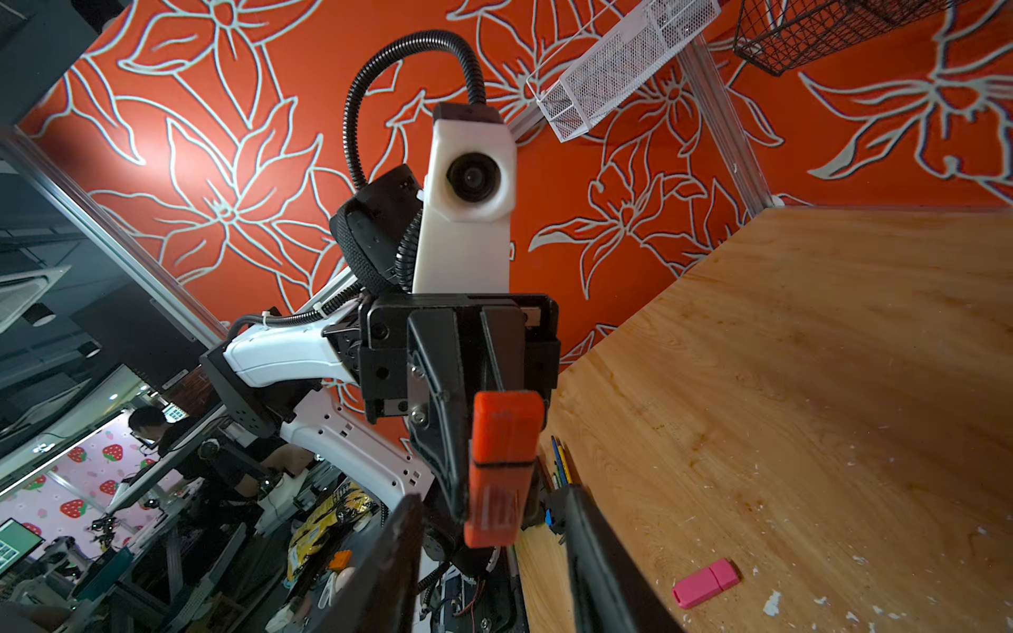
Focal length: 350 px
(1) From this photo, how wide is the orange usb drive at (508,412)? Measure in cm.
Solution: 2.2
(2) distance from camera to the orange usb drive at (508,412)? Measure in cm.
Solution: 11.8
